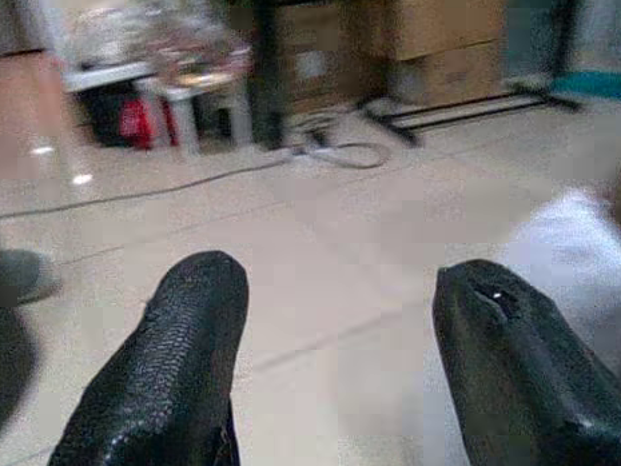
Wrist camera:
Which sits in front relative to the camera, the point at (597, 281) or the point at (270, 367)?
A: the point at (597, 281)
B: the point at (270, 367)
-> A
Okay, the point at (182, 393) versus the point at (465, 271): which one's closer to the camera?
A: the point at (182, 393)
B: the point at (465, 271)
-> A
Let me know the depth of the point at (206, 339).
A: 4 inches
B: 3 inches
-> B
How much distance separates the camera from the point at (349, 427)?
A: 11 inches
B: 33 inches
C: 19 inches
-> B
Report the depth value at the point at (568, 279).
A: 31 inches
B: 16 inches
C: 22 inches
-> C
